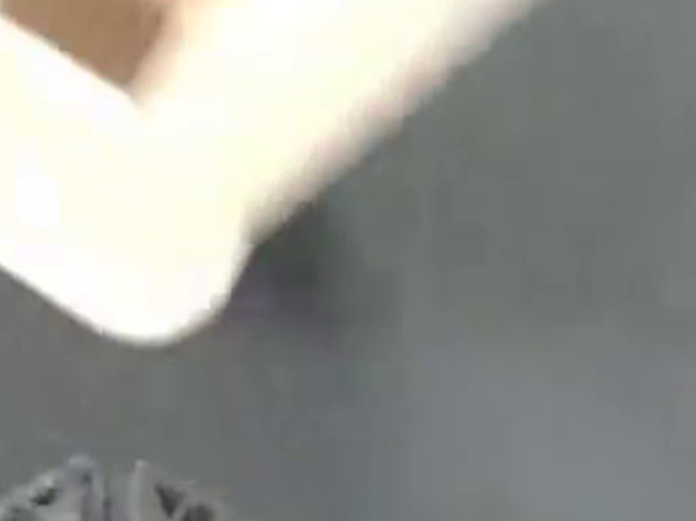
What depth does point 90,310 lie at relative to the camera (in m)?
0.200

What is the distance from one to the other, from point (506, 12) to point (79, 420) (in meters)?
0.121

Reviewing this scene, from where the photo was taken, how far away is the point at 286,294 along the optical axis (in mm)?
214

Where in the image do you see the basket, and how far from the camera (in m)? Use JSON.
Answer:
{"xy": [124, 218], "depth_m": 0.204}

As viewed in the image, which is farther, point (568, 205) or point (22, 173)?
point (568, 205)

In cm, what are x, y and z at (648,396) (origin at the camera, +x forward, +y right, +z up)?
(23.7, 5.6, -2.6)

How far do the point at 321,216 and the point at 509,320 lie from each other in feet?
0.132

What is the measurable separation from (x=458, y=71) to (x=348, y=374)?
0.067 meters

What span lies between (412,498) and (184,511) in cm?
9.5

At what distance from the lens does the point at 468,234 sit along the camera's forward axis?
0.762 feet

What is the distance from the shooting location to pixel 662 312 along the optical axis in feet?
0.798

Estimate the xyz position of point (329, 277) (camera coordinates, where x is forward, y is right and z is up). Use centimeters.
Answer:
(21.9, -0.3, -0.3)

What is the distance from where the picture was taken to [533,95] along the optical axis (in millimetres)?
248

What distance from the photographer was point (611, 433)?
23.1 centimetres

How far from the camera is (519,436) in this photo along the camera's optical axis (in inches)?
8.80

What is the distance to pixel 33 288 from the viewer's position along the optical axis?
0.649ft
